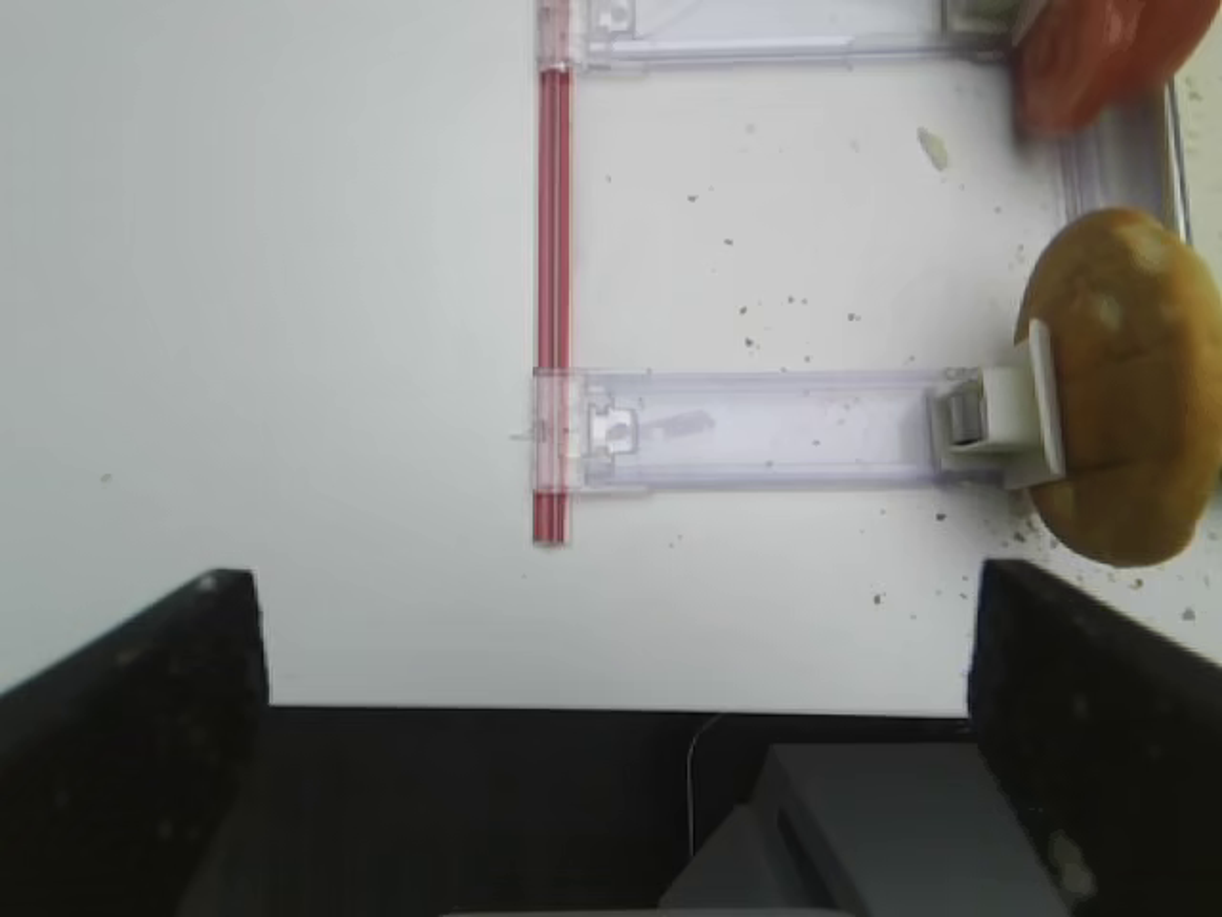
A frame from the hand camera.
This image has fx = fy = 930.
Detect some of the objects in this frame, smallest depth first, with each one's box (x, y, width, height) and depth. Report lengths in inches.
- brown bread bun: [1016, 210, 206, 357]; 8.3 in
- white plastic bracket: [930, 321, 135, 168]; 9.5 in
- red tomato: [1016, 0, 206, 134]; 10.1 in
- red plastic strip: [533, 71, 38, 473]; 11.3 in
- clear plastic rail: [535, 371, 464, 122]; 11.4 in

